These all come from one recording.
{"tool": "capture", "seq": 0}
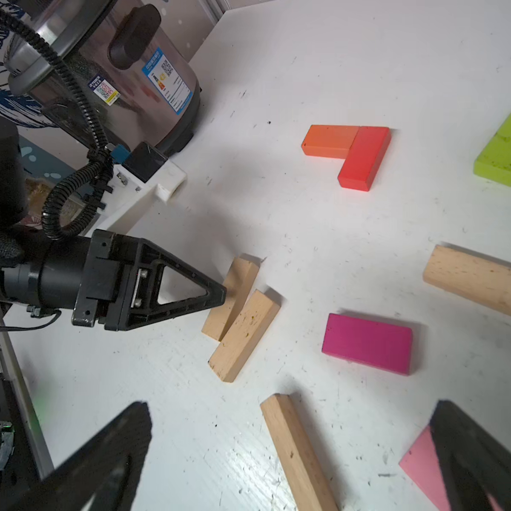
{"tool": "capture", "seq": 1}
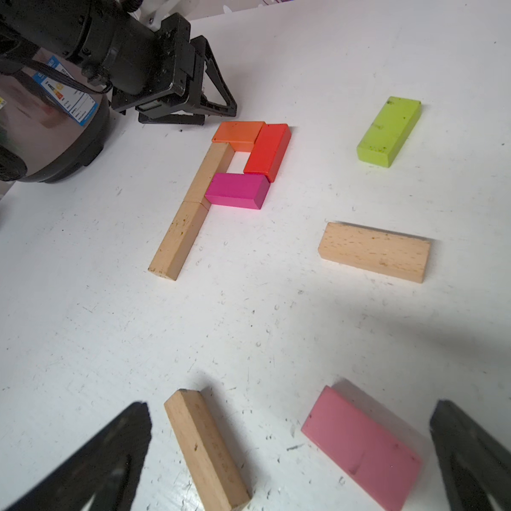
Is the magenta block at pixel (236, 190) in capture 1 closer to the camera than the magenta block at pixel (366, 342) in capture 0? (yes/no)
No

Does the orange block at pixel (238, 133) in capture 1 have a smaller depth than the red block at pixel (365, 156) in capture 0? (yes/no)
No

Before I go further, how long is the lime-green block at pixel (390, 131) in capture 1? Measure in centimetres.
Around 6.4 cm

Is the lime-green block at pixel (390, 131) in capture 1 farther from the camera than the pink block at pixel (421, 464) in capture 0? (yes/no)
Yes

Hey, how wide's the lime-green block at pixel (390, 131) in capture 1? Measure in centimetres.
Around 3.2 cm

